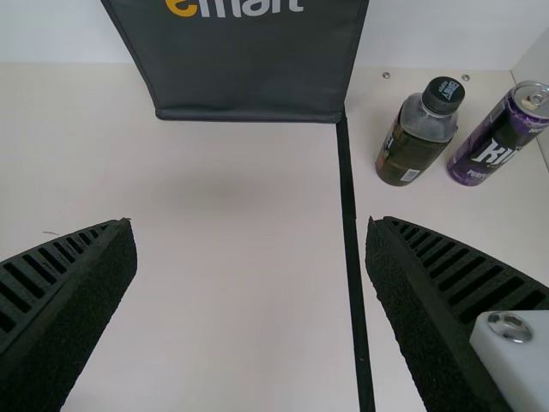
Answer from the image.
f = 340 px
The estimated depth of the purple can at <500, 138> from the camera is 15.7 in.
The bottle at <418, 132> has a width of 2.7 in.
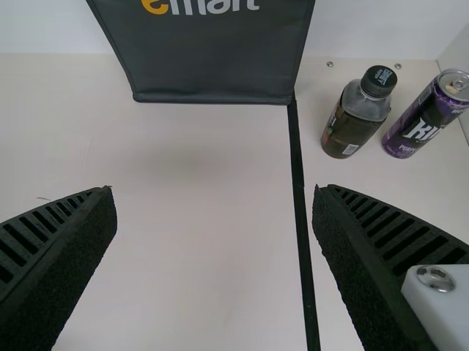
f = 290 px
The estimated depth of the bottle at <357, 113> from the camera is 15.2 in.
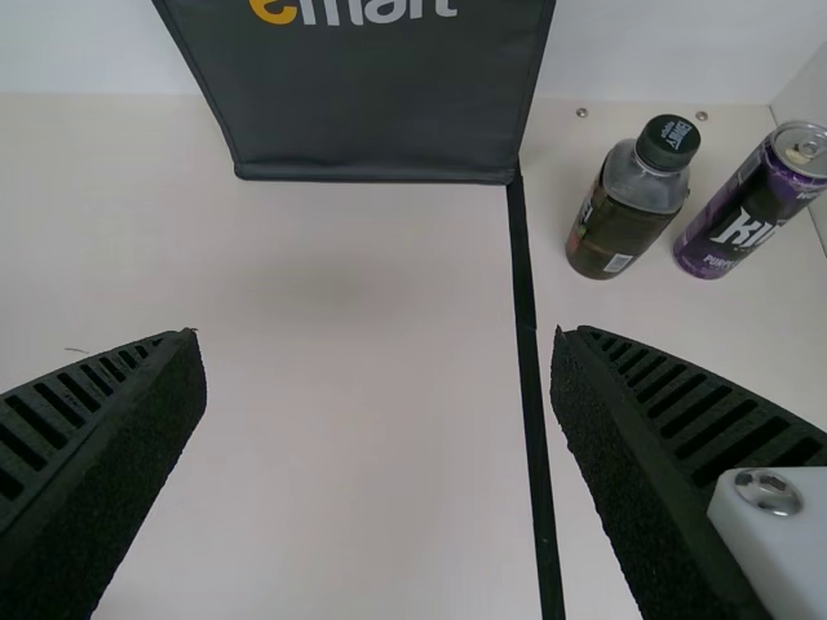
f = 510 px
The estimated depth of the bottle at <631, 198> from the camera is 15.2 in.
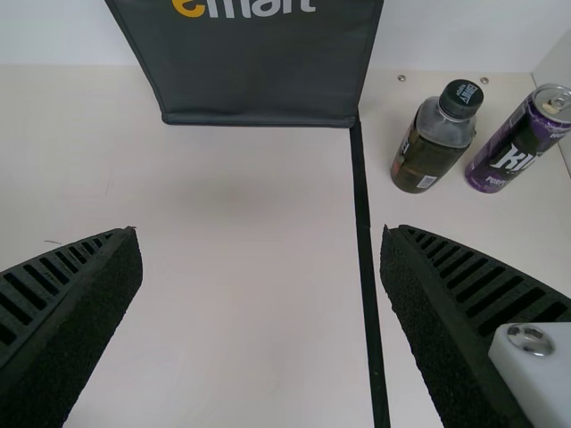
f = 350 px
The estimated depth of the purple can at <520, 143> from the camera is 15.7 in.
